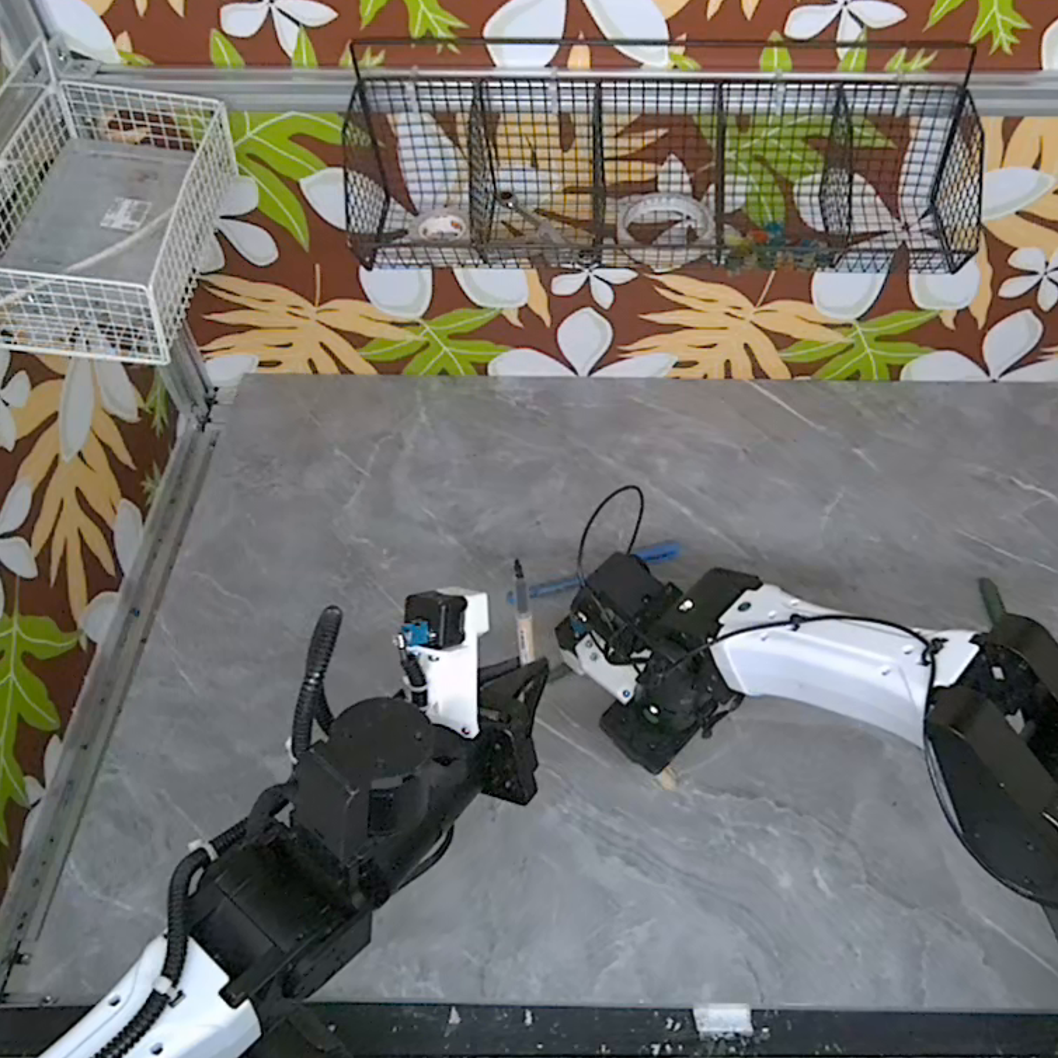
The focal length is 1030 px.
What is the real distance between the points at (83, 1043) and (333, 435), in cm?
78.5
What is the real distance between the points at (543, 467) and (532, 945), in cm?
51.1
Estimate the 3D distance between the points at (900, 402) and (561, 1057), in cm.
78.7
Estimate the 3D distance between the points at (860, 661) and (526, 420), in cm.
69.0
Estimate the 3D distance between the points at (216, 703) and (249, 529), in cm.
21.1
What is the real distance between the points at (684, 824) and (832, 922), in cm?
14.7
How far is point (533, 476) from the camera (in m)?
1.155
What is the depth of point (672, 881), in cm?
87.1
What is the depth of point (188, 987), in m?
0.511
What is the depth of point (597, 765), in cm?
93.7
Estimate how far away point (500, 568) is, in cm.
107.0
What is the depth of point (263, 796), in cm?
57.9
